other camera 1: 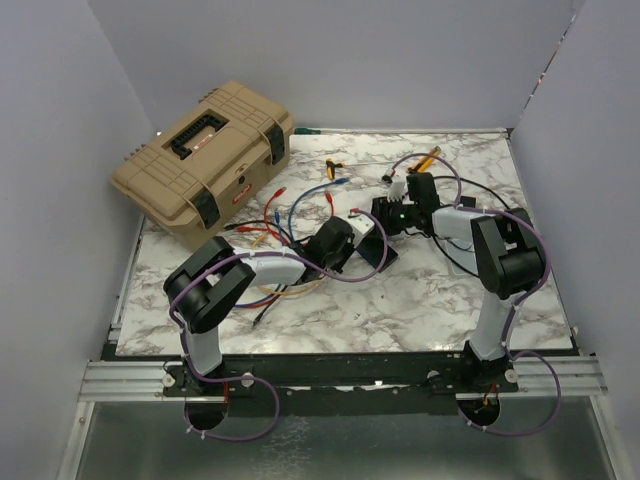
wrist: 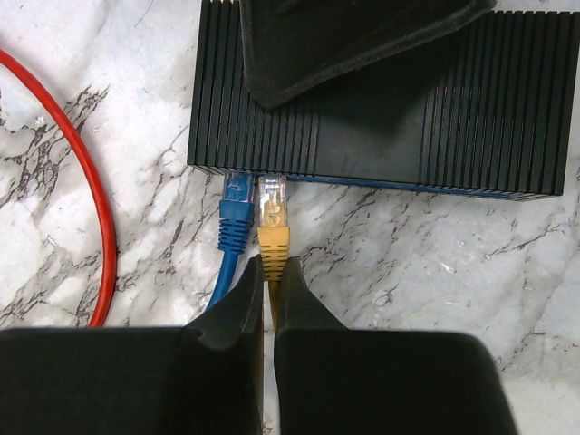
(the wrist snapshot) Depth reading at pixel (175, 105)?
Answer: about 16.7 cm
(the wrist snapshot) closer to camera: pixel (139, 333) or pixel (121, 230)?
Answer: pixel (139, 333)
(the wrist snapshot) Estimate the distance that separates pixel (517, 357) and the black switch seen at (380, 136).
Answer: about 11.4 cm
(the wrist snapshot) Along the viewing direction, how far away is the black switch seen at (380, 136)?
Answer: about 13.2 cm
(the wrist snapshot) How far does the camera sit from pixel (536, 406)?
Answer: about 15.2 cm
